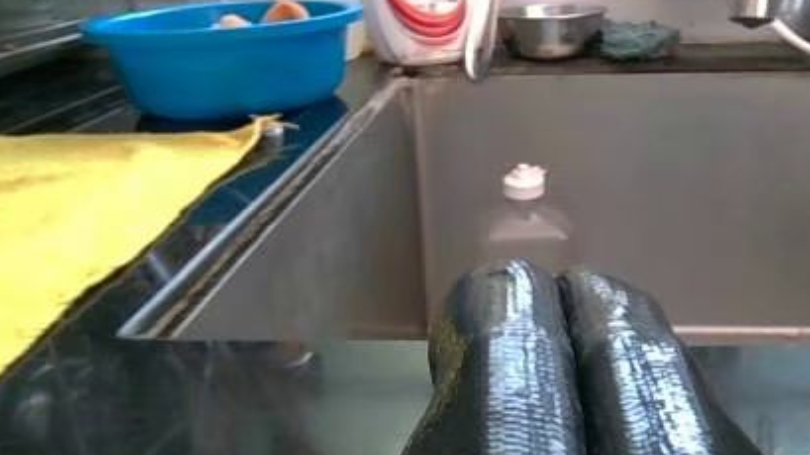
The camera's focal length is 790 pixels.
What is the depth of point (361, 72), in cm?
57.9
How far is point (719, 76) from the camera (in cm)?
58.7
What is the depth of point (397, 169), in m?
0.56
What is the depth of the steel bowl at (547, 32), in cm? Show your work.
Physical size ≈ 7.5 cm
Endpoints: (500, 32), (597, 32)
Apparent size = 597 − 500 = 97 px
Depth = focal length × physical size / apparent size = 790 × 7.5 / 97 = 61.1 cm
